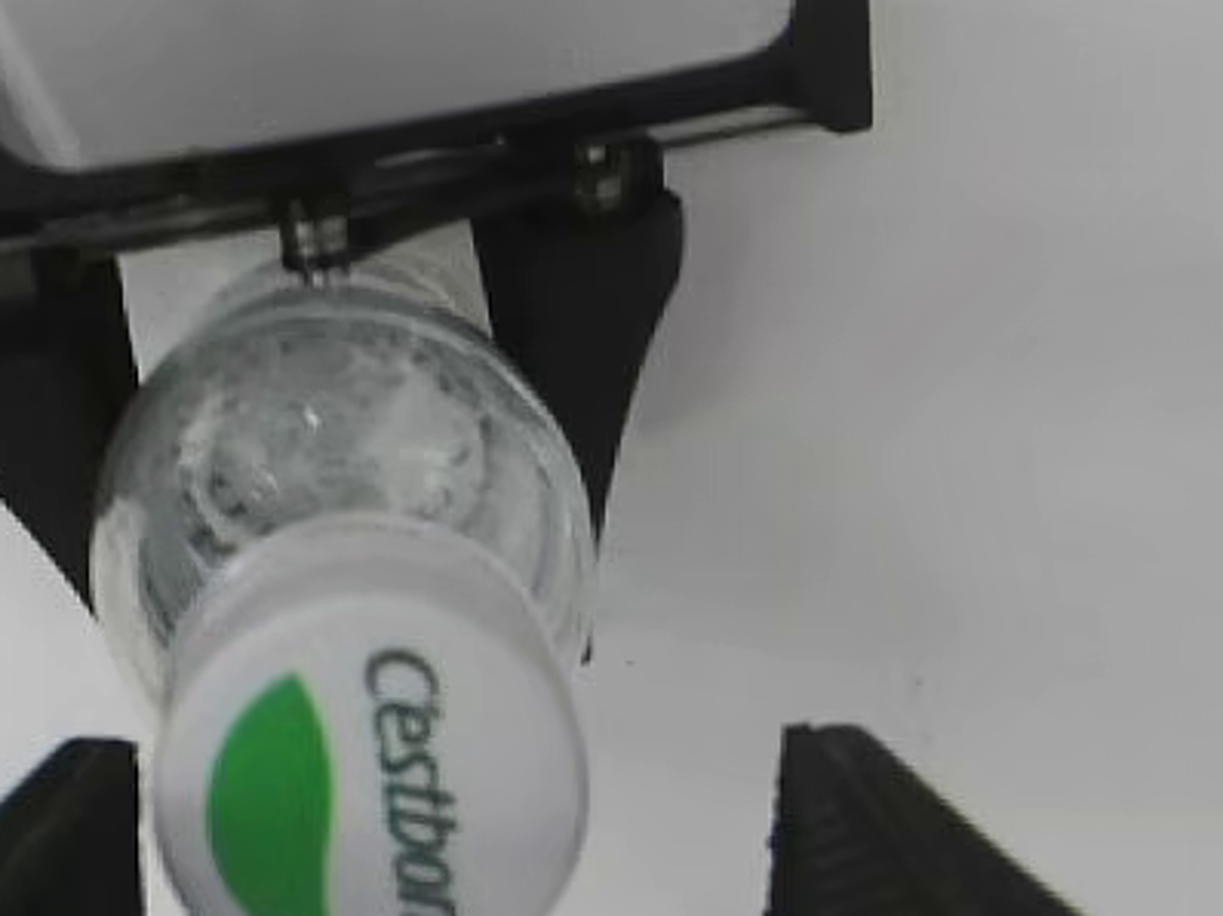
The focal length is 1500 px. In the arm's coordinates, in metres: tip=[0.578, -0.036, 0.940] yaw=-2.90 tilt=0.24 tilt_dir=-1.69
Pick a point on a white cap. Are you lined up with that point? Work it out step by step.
White cap: pixel (367, 794)
Going straight down, the gripper lands at: (466, 846)
Gap right in the image ~ -0.008 m
Gap up in the image ~ 0.009 m
Image right, in the arm's axes = (cos(yaw), sin(yaw)) = (cos(-2.90), sin(-2.90)) = (-0.971, -0.239)
Image up, in the arm's axes = (-sin(yaw), cos(yaw)) = (0.239, -0.971)
Move = gap right * image right + gap up * image up = -0.008 * (-0.971, -0.239) + 0.009 * (0.239, -0.971) = (0.010, -0.007) m
Target = tip + move = (0.578, -0.036) + (0.010, -0.007) = (0.588, -0.043) m
Length of the move = sqrt(0.010**2 + (-0.007)**2) = 0.012 m
Lined up (within 0.02 m)? 0.012 < 0.02, so yes
